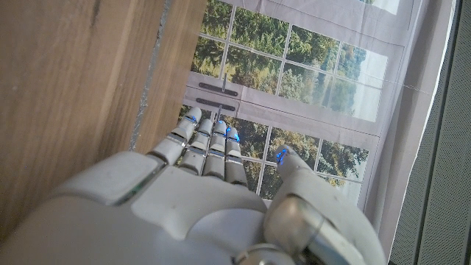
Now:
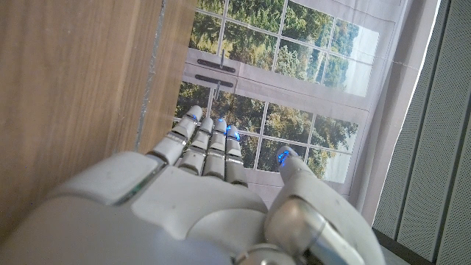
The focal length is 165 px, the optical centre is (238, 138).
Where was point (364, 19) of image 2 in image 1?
[371, 43]
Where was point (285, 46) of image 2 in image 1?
[289, 69]
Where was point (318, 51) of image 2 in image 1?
[324, 75]
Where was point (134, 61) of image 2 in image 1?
[119, 99]
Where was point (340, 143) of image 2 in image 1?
[349, 170]
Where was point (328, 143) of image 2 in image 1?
[336, 170]
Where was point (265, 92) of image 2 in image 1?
[268, 116]
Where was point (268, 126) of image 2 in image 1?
[272, 152]
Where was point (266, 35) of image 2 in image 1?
[270, 59]
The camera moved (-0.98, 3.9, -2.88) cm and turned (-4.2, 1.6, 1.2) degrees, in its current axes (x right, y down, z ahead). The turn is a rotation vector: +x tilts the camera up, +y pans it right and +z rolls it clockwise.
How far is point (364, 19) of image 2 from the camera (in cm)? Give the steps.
In image 1: (371, 43)
Lens distortion: small, but non-square pixels can throw off triangulation
Depth ≈ 61.7 cm
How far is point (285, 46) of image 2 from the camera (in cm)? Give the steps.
In image 1: (289, 69)
Lens distortion: small, but non-square pixels can throw off triangulation
Depth ≈ 57.8 cm
